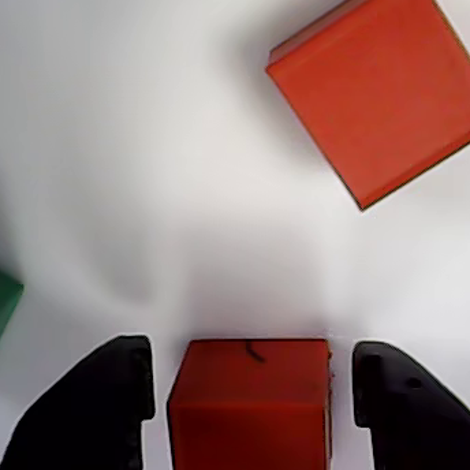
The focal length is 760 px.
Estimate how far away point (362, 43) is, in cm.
8.4
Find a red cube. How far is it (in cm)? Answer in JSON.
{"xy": [249, 402], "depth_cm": 9.5}
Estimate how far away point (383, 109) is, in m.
0.086
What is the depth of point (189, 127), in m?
0.104
